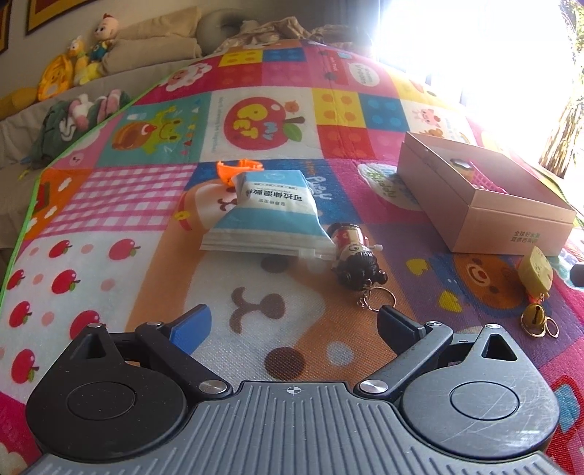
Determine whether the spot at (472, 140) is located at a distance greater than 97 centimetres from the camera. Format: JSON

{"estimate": false}

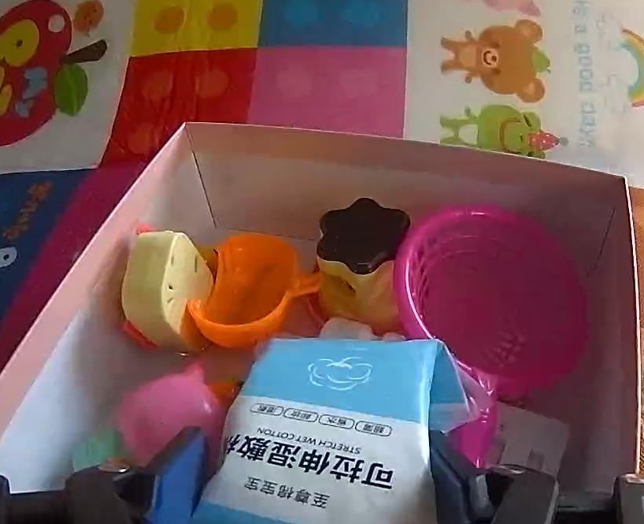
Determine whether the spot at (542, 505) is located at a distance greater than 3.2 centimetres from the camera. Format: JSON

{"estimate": true}

